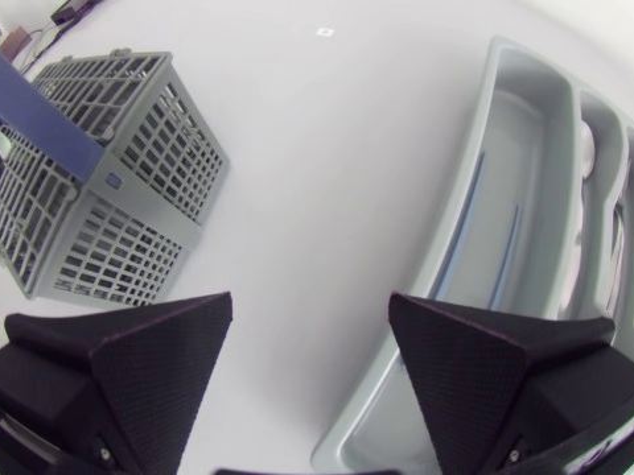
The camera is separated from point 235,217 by 8.8 inches.
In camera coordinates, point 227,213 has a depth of 8.8 inches.
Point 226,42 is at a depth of 11.8 inches.
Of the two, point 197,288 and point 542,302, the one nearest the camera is point 542,302.
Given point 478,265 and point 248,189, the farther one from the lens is point 248,189.
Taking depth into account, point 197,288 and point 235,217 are 2.4 inches apart.
